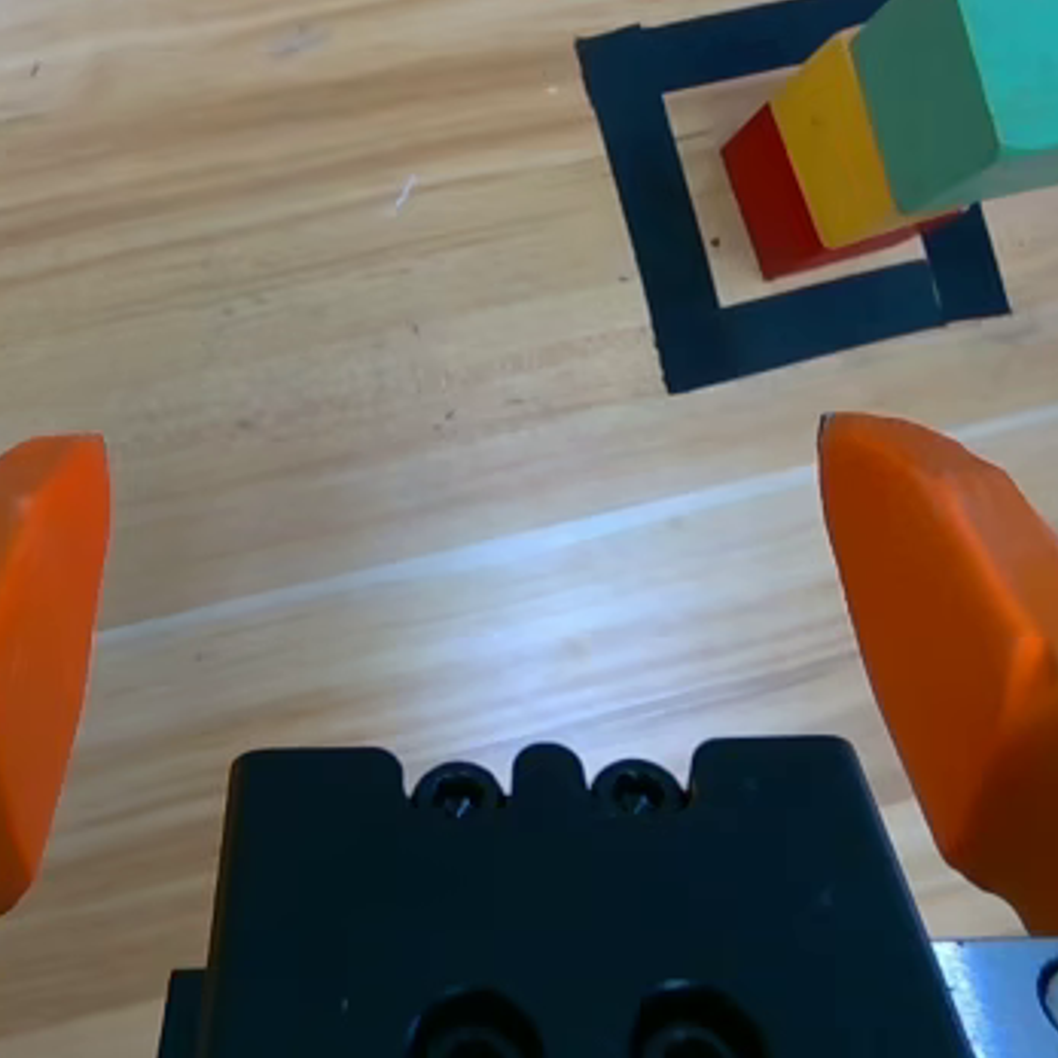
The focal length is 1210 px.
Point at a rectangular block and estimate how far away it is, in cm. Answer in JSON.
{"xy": [818, 105], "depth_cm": 27.5}
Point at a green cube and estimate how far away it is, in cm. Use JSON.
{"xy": [1029, 59], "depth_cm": 21.4}
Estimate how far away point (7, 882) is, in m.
0.102
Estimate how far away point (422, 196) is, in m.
0.328
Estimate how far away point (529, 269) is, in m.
0.327
